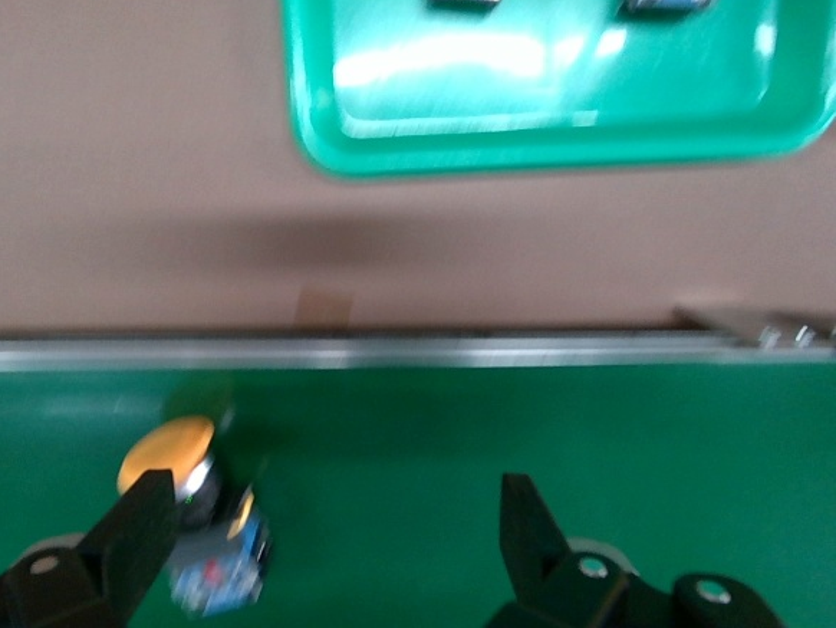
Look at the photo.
To line the gripper up with the yellow-capped button at (177, 447), it needs to move 7.8 cm left.
Along the gripper's pointing direction, the yellow-capped button at (177, 447) lies ahead of the fingertips by 8.0 cm.
